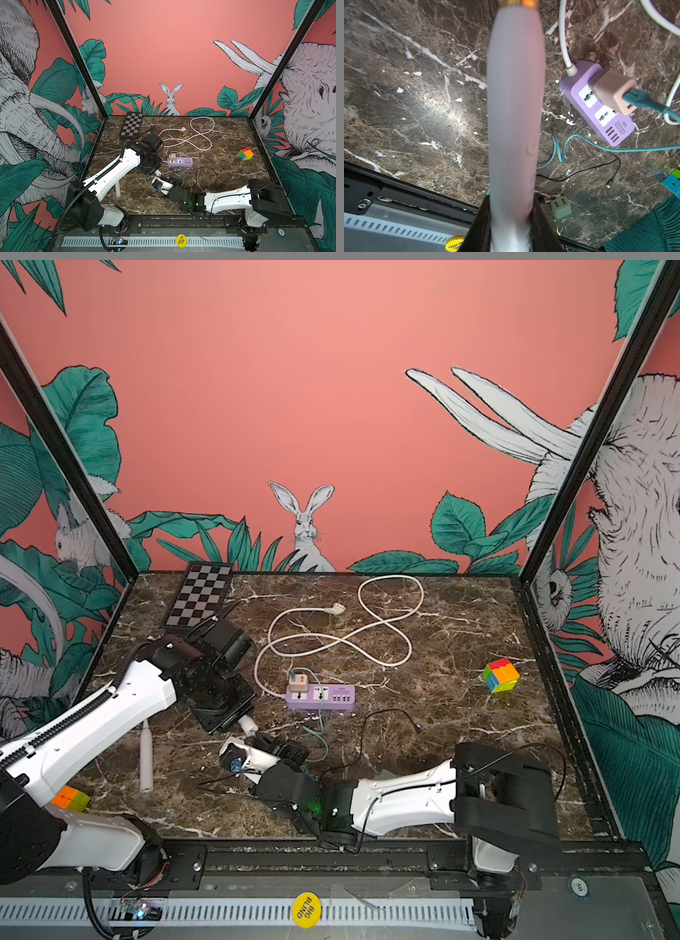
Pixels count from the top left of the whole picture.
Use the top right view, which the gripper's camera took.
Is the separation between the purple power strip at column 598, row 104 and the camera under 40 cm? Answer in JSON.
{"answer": true}
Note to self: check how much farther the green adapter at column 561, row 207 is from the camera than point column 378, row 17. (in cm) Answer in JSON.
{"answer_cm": 19.7}
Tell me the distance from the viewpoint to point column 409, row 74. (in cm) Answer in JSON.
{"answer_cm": 16.6}
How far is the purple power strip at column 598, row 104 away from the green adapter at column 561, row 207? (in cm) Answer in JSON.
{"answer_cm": 24.1}
